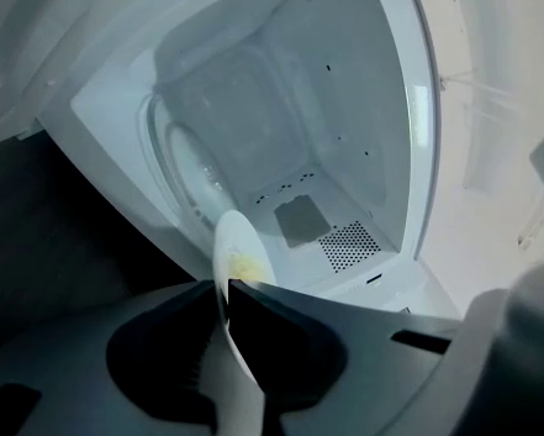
Quick check: how far is the surface at x=365, y=257 from the surface at x=284, y=278?
~11.5 cm.
how far apart the surface at x=305, y=279 and the surface at x=243, y=187
~23.8 cm.
Of the two, the surface at x=167, y=188 and the surface at x=305, y=279, which one is farther back?
The surface at x=305, y=279.
Is the surface at x=365, y=257 nearer the camera than the surface at x=334, y=194, or is it the reverse?
The surface at x=365, y=257.
